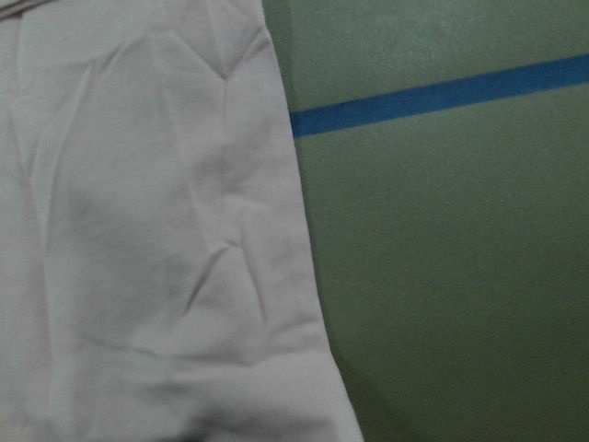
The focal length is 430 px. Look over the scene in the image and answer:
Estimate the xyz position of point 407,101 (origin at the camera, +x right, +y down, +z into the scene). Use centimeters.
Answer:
(4.1, -4.3, 15.6)

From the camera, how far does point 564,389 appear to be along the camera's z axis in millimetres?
137

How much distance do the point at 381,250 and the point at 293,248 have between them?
0.032 meters

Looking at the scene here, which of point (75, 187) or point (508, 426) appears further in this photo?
point (75, 187)

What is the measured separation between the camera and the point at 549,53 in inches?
5.88

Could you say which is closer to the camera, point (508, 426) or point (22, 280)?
point (508, 426)

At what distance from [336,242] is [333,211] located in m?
0.012

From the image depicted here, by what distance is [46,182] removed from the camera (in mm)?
173

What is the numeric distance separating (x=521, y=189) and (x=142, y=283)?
0.140 meters

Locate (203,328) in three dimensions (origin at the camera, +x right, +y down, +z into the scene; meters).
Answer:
(-0.033, 0.039, 0.154)

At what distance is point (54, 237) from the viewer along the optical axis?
0.170 meters

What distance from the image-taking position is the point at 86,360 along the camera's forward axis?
0.163 meters

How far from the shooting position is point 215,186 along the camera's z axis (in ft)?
0.534

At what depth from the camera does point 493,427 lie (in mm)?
139

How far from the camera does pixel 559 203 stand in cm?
14.3

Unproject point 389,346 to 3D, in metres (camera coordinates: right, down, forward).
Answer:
(0.033, 0.044, 0.148)

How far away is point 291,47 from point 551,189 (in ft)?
0.351

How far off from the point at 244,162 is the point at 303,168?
2.2 cm

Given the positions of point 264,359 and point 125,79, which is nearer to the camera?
point 264,359

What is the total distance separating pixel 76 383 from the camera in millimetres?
164

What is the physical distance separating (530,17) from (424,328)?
117 mm
